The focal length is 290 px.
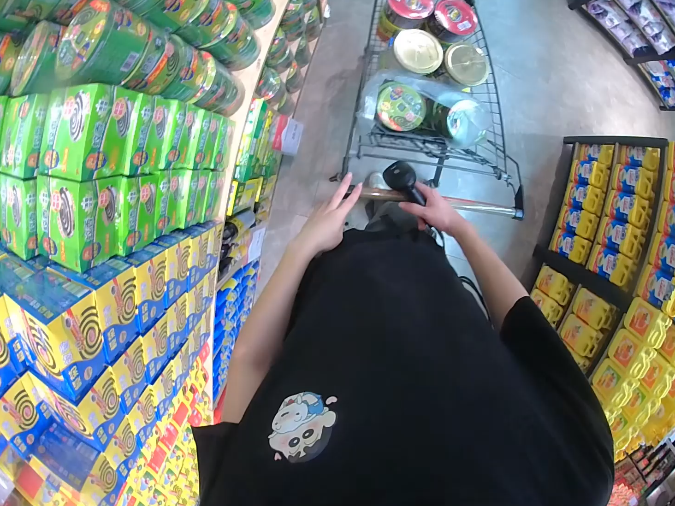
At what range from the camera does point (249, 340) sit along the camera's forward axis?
41.0cm

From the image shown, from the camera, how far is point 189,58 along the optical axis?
399 millimetres

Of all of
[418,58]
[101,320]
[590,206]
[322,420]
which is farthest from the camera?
[590,206]

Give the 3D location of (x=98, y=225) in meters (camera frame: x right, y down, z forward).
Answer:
(-0.364, -0.045, 0.318)

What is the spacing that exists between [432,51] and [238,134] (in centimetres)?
60.2

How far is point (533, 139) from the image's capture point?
1.434 metres

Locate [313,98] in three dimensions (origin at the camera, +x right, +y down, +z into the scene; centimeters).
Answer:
(-12.6, -83.6, 137.2)

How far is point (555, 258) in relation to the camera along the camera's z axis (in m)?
1.470

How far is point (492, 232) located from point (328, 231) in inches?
68.12

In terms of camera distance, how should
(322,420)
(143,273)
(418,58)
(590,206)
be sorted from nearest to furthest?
(322,420) → (143,273) → (418,58) → (590,206)

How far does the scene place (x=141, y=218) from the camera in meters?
0.422

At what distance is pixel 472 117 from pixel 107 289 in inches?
32.24

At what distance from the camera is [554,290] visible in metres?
1.319

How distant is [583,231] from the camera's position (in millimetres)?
1166

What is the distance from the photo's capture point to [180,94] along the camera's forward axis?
0.451m

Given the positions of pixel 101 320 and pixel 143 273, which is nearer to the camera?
pixel 101 320

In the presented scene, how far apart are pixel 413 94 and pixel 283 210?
1073mm

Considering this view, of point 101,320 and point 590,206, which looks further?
point 590,206

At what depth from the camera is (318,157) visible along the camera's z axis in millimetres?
1472

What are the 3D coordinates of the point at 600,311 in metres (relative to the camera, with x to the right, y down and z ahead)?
(1.298, 0.278, 0.921)

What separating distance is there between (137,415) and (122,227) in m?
0.389

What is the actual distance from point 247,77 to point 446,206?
642 mm

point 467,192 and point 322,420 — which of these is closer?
point 322,420
